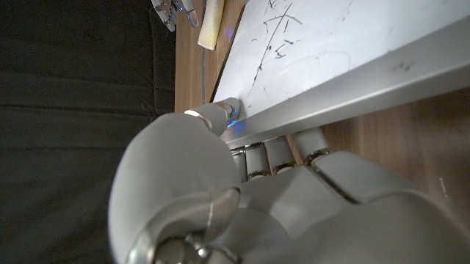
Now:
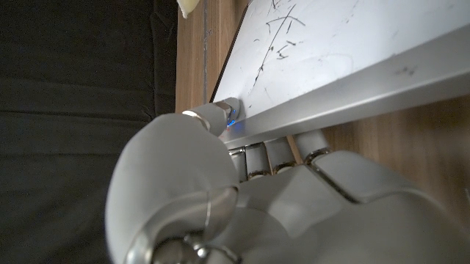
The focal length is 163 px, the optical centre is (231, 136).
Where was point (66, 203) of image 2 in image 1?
[69, 196]
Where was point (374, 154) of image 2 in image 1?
[364, 152]
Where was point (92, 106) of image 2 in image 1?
[92, 101]
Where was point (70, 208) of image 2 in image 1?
[73, 201]
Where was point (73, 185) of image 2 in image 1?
[75, 178]
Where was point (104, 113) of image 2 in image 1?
[105, 108]
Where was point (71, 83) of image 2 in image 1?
[72, 78]
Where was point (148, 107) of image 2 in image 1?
[148, 102]
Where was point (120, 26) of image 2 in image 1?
[119, 21]
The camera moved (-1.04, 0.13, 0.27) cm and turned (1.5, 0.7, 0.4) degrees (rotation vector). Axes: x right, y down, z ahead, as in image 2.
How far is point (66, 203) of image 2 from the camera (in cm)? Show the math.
Match in image 1: (69, 196)
Lens distortion: small, but non-square pixels can throw off triangulation
Estimated depth ≈ 46.1 cm
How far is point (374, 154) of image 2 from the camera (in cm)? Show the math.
Match in image 1: (364, 152)
Lens distortion: small
With the camera's turn undone = (364, 152) rotated by (-1.5, -0.7, -0.4) degrees = (361, 155)
Shift in x = 361 − 374 = -13 px
Pixels from centre = 361 − 231 = 130 px
Depth = (focal length × move right − pixels from centre × move ahead) ÷ shift = (163 × (-1.04) − 130 × 0.27) ÷ (-13) = (-169.52 − 35.1) ÷ (-13) = -204.62 ÷ (-13) = 15.7 cm
